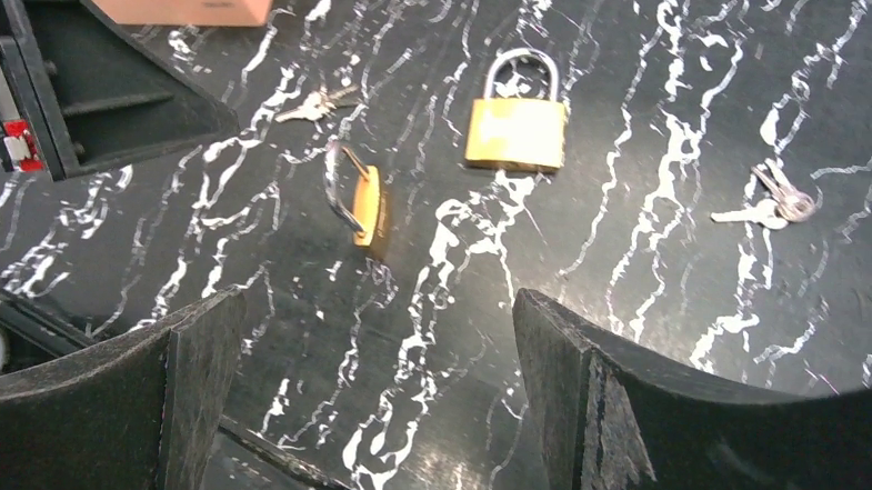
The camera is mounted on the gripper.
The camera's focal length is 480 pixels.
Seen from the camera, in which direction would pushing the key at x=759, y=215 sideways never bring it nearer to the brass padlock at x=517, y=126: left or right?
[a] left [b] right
b
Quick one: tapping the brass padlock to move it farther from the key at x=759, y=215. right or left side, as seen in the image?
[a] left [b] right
b
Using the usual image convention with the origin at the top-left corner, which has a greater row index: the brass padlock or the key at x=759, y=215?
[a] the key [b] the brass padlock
a
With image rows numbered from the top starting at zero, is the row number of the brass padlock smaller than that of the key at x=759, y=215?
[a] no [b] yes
b
